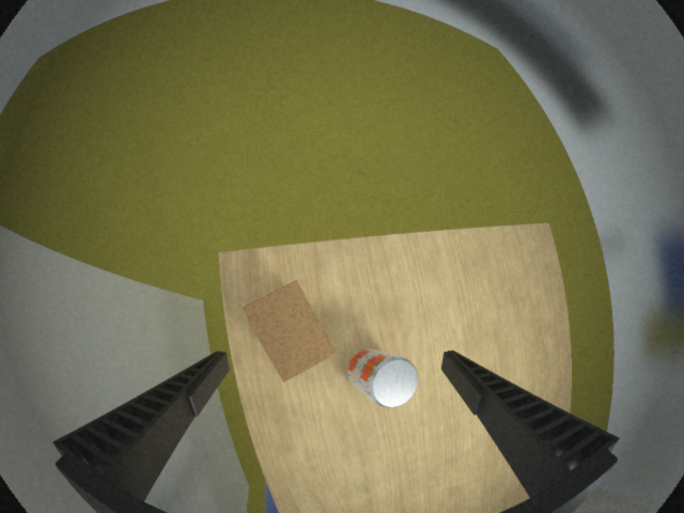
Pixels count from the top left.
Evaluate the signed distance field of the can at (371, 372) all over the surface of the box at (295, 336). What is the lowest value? approximately 3 inches
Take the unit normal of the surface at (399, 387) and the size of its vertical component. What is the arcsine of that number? approximately 90°
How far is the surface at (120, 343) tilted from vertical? approximately 0°
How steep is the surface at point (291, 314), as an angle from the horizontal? approximately 0°
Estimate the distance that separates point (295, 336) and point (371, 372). approximately 5 inches
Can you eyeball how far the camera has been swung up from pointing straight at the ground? approximately 20°
